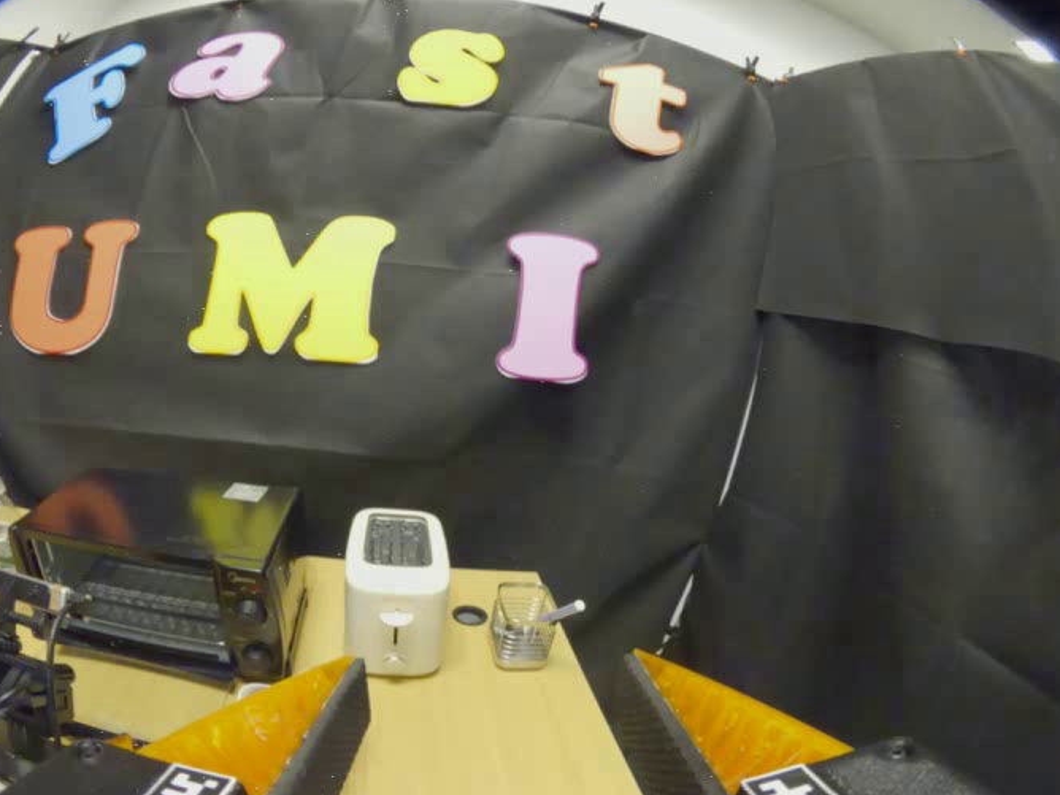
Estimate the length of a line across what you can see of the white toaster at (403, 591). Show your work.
Physical size ≈ 11.3 cm
Opposite edges: (346, 591), (446, 591)
Apparent size = 446 - 346 = 100 px
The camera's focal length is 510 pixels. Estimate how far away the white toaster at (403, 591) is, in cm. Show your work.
Distance from the camera = focal length × physical size / apparent size = 510 × 11.3 / 100 = 57.6 cm
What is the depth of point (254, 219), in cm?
75.8
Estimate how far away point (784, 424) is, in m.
0.812
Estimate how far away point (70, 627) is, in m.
0.462
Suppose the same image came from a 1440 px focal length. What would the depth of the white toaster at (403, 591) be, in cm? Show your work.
Distance from the camera = focal length × physical size / apparent size = 1440 × 11.3 / 100 = 162.7 cm
